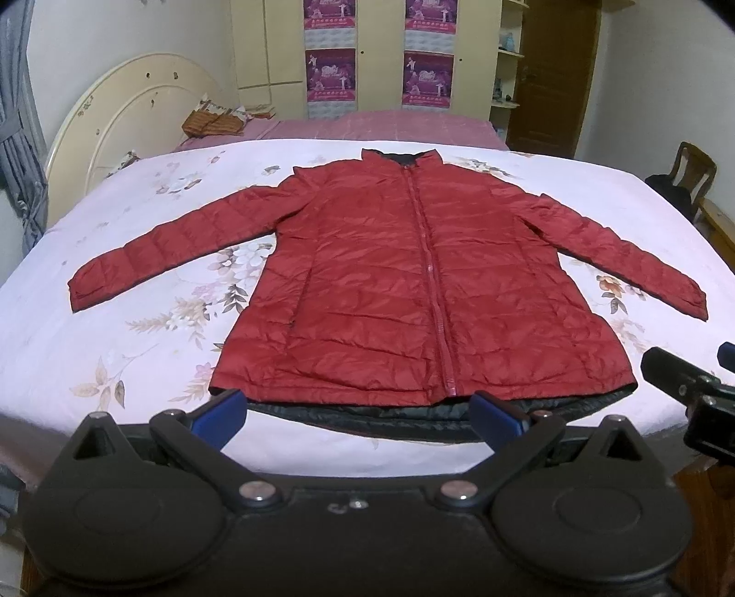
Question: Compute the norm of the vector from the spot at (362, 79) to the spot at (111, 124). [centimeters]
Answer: 190.0 cm

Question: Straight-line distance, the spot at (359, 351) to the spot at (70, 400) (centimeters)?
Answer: 38.3 cm

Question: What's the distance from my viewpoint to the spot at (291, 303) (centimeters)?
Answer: 43.6 cm

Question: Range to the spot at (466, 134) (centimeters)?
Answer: 171.9 cm

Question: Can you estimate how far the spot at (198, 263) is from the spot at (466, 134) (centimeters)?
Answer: 177.5 cm

